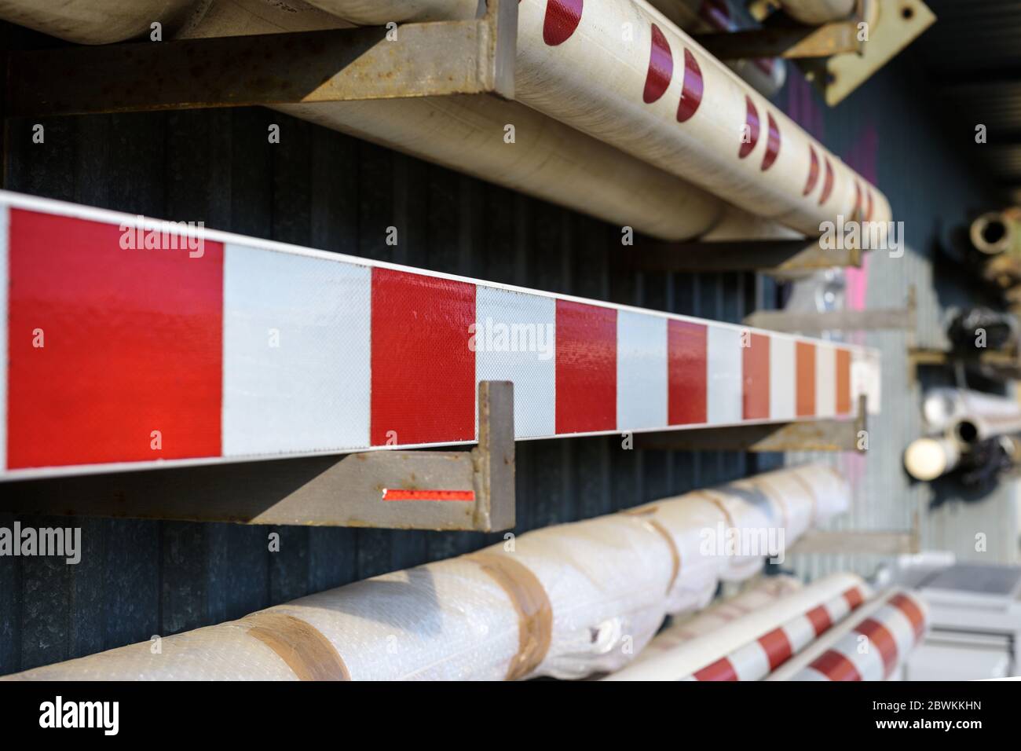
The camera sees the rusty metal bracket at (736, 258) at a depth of 3.40 m.
